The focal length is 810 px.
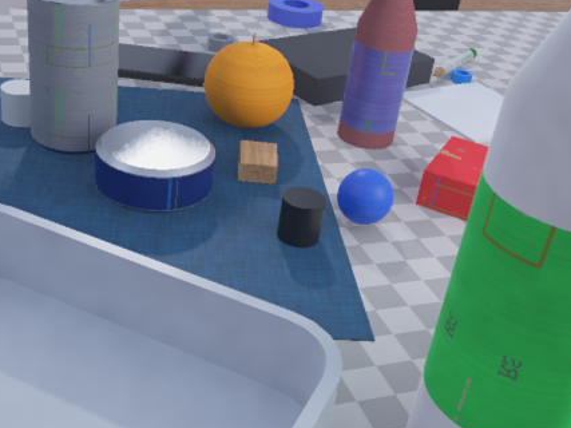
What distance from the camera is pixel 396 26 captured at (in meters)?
0.65

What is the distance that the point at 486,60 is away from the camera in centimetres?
94.3

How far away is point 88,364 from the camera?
41.8 cm

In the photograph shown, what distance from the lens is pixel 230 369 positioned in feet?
1.41

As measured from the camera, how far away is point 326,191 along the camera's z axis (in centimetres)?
62.0

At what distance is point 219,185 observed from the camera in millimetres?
607

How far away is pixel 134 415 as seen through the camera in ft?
1.28

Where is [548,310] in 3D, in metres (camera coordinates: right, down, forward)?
(0.103, 0.038, 0.322)

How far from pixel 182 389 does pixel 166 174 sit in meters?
0.18

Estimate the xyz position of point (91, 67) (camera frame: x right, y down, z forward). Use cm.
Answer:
(-14.0, -10.6, 58.4)

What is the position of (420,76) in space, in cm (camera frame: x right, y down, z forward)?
(13.8, -14.0, 84.1)

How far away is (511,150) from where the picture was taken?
0.31 metres

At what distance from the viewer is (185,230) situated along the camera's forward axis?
54.6 centimetres
